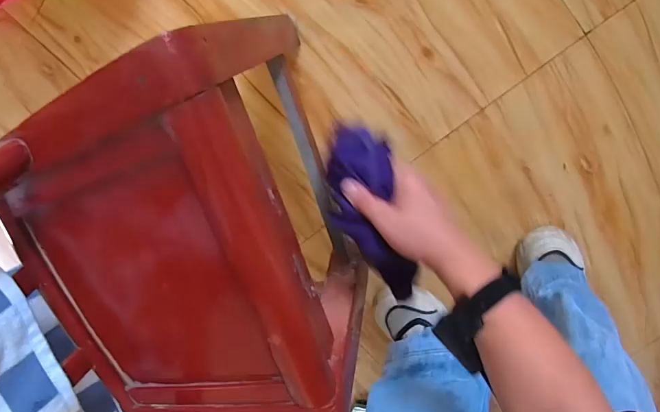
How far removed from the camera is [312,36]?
51.8 centimetres

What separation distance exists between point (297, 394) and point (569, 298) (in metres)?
0.36

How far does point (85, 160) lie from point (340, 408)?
30.8cm

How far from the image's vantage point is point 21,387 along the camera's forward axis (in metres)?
0.29

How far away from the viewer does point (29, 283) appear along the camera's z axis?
32.9cm

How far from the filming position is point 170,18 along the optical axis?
1.712ft

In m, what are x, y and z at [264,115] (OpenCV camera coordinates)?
(-0.089, -0.129, 0.577)

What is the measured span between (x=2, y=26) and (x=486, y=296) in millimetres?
810

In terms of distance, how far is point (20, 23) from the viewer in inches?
20.32

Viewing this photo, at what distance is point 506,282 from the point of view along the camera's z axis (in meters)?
0.34

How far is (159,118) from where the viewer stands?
0.857ft

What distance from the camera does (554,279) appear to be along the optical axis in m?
0.50

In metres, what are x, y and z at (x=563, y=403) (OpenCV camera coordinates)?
(0.177, 0.133, 0.249)

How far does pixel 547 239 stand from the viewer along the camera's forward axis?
21.89 inches

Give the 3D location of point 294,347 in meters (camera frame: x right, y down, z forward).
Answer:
(-0.027, 0.113, 0.323)
